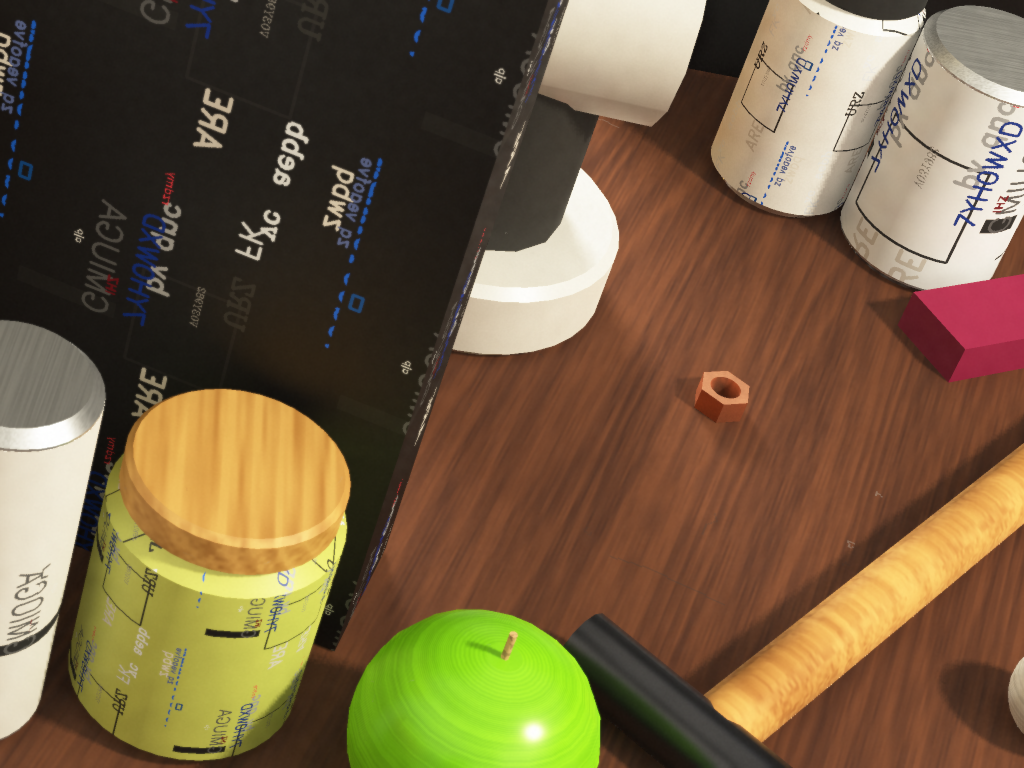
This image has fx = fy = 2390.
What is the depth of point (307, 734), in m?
0.78
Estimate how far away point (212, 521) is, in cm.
69.2
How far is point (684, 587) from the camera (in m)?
0.88
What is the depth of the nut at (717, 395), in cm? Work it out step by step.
Physical span ≈ 2.0 cm
Opposite edges: (698, 387), (745, 407)
Apparent span = √((745 − 698)² + (407 − 387)²) = 51 px
Distance = focal length × physical span / apparent span = 2390 × 2.0 / 51 = 93.7 cm
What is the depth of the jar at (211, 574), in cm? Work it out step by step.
Physical span ≈ 11.6 cm
Opposite edges: (170, 757), (253, 393)
Apparent span = √((253 − 170)² + (757 − 393)²) = 373 px
Distance = focal length × physical span / apparent span = 2390 × 11.6 / 373 = 74.3 cm
